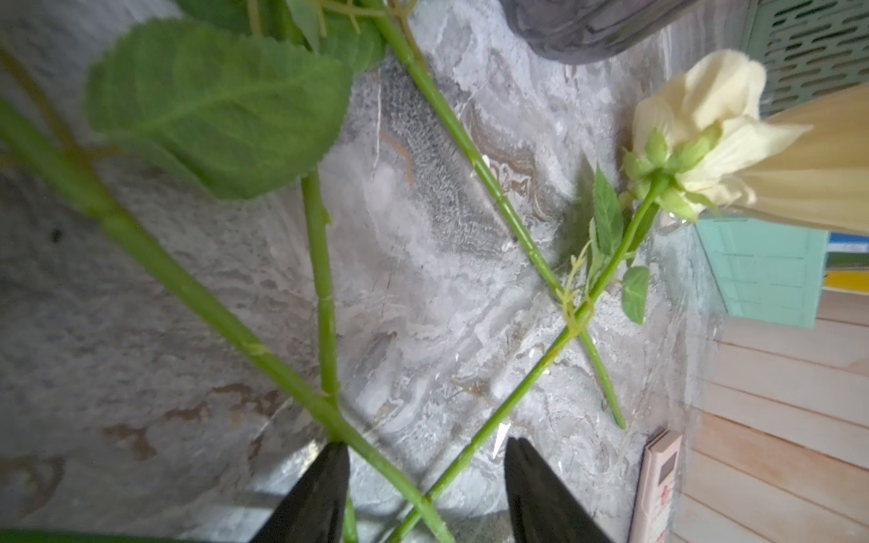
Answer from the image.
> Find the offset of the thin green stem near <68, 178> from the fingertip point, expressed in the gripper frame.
left by 7.2 cm; up by 7.7 cm; forward by 0.0 cm
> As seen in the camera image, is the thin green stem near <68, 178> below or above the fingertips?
above
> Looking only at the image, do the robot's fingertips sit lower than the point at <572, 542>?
no
